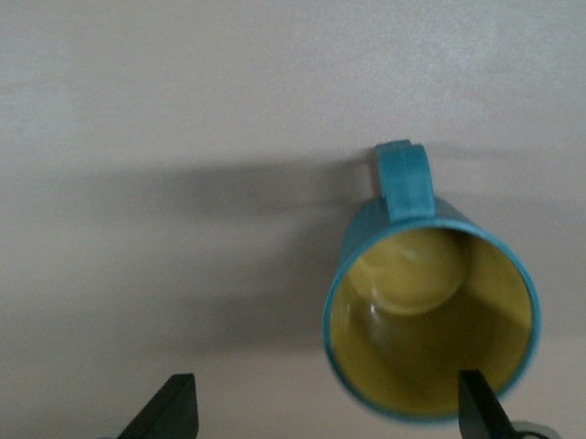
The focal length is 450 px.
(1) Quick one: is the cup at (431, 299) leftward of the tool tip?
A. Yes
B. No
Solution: B.
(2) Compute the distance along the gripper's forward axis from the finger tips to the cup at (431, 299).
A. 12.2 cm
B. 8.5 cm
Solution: B.
